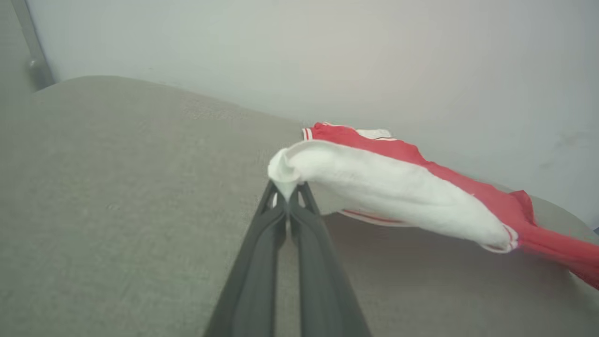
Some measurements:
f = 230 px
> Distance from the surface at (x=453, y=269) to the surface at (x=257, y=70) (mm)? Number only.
520
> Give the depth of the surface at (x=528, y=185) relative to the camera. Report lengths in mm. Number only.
663
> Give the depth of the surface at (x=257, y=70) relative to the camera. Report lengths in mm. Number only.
543
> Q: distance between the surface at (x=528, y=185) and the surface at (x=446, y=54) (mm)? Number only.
520
